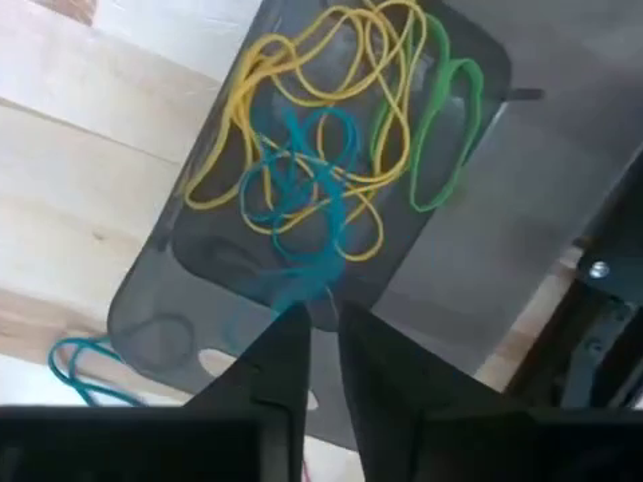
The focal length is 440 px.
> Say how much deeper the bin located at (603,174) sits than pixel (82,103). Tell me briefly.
Just about 6.6 cm.
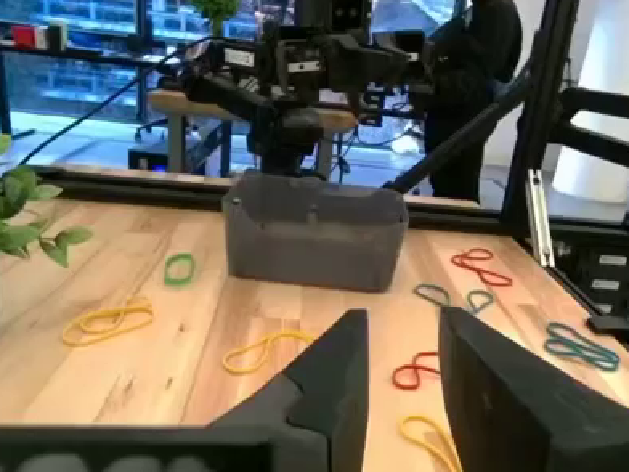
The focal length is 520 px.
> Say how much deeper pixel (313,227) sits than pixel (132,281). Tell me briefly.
Just about 8.3 cm.
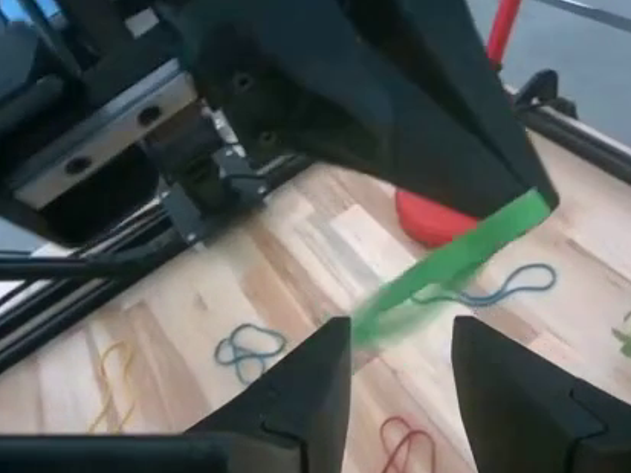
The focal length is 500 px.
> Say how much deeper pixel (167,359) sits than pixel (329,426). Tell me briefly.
Just about 48.8 cm.
